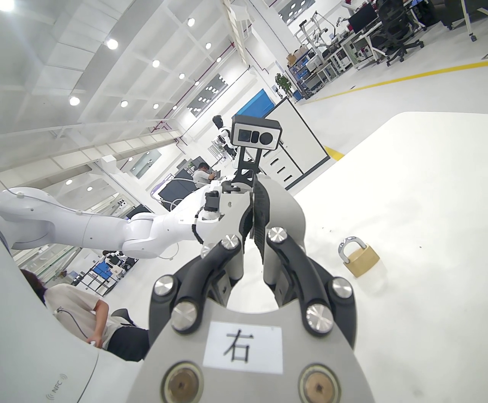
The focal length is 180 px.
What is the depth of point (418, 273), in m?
0.20
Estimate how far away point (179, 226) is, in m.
0.43
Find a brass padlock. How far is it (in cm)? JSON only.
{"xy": [365, 258], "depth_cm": 24.7}
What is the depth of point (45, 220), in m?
0.41
